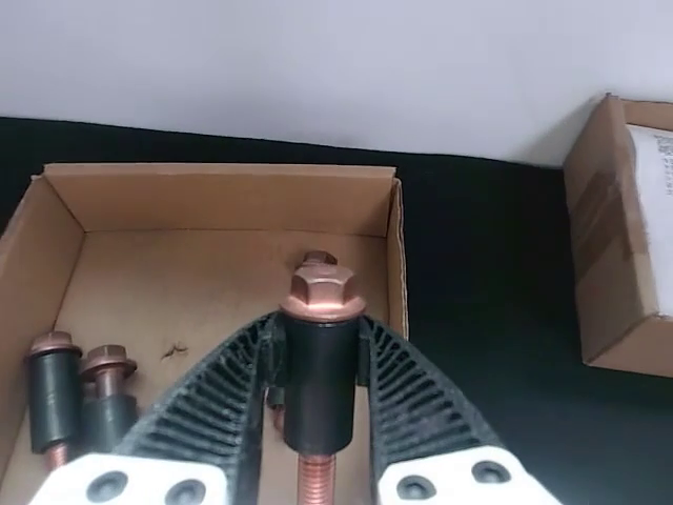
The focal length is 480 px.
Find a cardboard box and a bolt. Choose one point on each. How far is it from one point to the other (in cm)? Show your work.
Cardboard box: pixel (150, 258), depth ≈ 24.5 cm
Bolt: pixel (108, 365), depth ≈ 20.7 cm
Gap in the image plane ≈ 4.5 cm
Depth gap = 24.5 - 20.7 = 3.8 cm
Distance = √(gap in the image plane² + depth gap²) = √(4.5² + 3.8²) = 5.9 cm
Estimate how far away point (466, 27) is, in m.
0.21
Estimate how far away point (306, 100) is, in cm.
25.6
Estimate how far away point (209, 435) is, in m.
0.09
